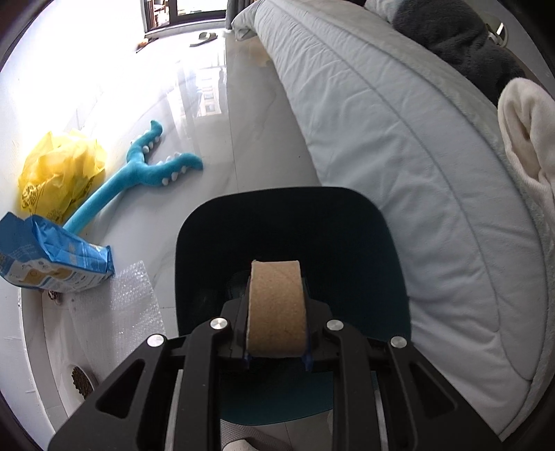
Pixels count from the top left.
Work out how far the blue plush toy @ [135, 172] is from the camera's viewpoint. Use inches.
approx. 18.3 in
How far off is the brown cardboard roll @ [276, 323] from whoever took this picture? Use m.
approx. 0.072 m
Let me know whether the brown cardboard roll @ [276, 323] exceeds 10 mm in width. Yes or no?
yes
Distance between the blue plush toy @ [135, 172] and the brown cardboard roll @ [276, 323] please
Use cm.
approx. 57.3 cm
